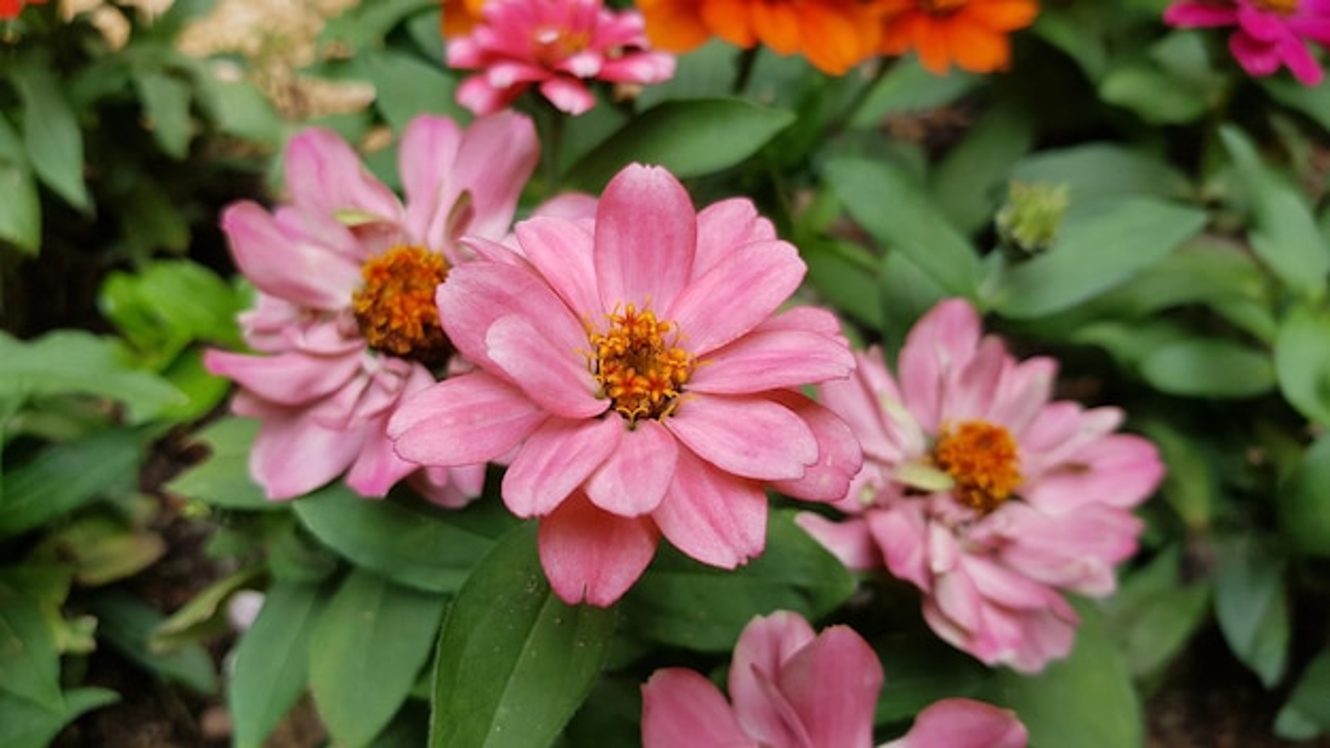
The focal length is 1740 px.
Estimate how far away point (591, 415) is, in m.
0.220
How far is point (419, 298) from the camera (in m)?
0.255
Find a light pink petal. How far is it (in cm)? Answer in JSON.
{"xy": [772, 362], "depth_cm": 22.0}
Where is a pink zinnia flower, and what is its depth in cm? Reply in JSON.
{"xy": [636, 383], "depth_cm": 22.5}
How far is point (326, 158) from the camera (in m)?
0.266
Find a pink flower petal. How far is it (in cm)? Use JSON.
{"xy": [464, 421], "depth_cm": 21.7}
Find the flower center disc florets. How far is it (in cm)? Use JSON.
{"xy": [402, 304], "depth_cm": 25.5}
